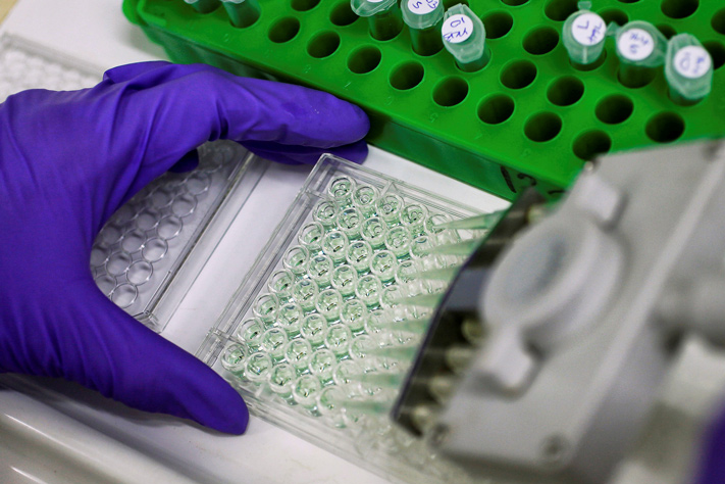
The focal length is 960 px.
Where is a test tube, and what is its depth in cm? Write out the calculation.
Location: (688, 69)
Edge pixels: (684, 34), (691, 104)
Apparent size = √((691 − 684)² + (104 − 34)²) = 70 px
Physical size ≈ 2.0 cm
Distance from the camera = focal length × physical size / apparent size = 960 × 2.0 / 70 = 27.4 cm
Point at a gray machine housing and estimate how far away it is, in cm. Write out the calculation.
Location: (593, 311)
Edge pixels: (486, 471), (722, 140)
Apparent size = √((722 − 486)² + (471 − 140)²) = 407 px
Physical size ≈ 8.3 cm
Distance from the camera = focal length × physical size / apparent size = 960 × 8.3 / 407 = 19.6 cm
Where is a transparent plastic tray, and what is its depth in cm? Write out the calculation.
Location: (170, 233)
Edge pixels: (113, 300), (242, 147)
Apparent size = √((242 − 113)² + (300 − 147)²) = 200 px
Physical size ≈ 6.8 cm
Distance from the camera = focal length × physical size / apparent size = 960 × 6.8 / 200 = 32.6 cm
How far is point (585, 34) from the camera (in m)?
0.284
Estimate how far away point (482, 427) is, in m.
0.199
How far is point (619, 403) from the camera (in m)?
0.189
